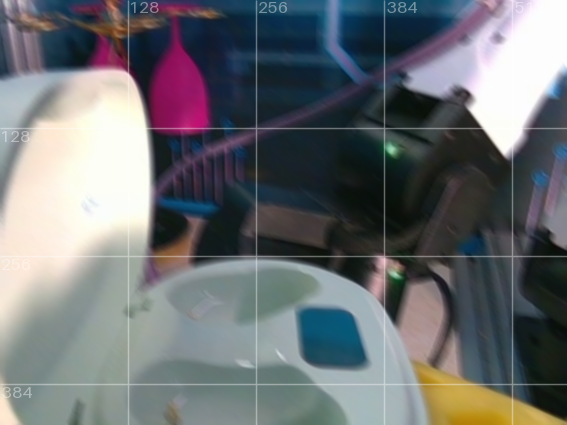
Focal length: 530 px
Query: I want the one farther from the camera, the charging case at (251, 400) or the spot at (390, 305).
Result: the spot at (390, 305)
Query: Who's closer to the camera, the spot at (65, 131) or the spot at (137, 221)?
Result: the spot at (65, 131)
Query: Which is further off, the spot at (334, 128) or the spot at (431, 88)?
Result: the spot at (334, 128)
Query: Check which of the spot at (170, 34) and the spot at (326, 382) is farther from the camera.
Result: the spot at (170, 34)
